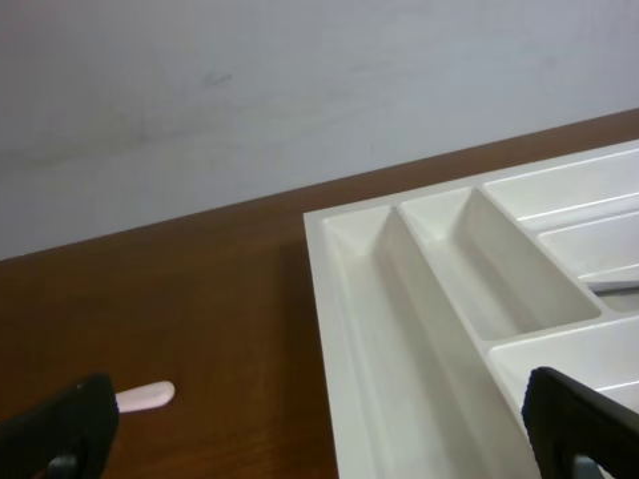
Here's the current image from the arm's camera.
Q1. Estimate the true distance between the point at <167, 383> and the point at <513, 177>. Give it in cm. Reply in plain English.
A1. The direct distance between the point at <167, 383> and the point at <513, 177> works out to 36.5cm.

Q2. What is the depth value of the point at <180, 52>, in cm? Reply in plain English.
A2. The point at <180, 52> sits 53.6cm from the camera.

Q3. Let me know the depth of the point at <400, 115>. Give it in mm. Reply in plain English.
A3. The range from the camera to the point at <400, 115> is 603mm.

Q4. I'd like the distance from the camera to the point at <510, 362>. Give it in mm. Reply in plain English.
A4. From where the picture was taken, the point at <510, 362> is about 252mm away.

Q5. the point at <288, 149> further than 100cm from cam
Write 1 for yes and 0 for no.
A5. 0

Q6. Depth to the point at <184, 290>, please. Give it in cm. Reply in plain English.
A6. The camera sees the point at <184, 290> at a depth of 45.7cm.

